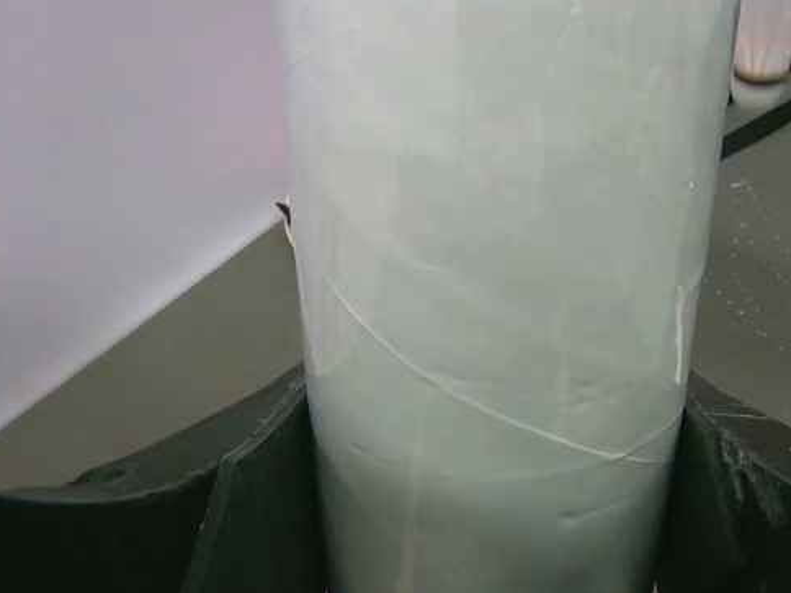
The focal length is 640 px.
[request] Does the shuttlecock at (782, 10) fail to be farther from the lens than the long white translucent tube at (509, 48)?
[reply] No
[request] If you subtract the horizontal image position of the shuttlecock at (782, 10) from that of the long white translucent tube at (509, 48), measured from the left edge, is the result positive?
[reply] No
[request] Suppose you skip the shuttlecock at (782, 10) except when it is nearer the camera than the long white translucent tube at (509, 48). Do you skip the shuttlecock at (782, 10)?
[reply] Yes
[request] Listing them left to right as the camera sees them, which should I name first, the long white translucent tube at (509, 48) or the shuttlecock at (782, 10)?
[reply] The long white translucent tube
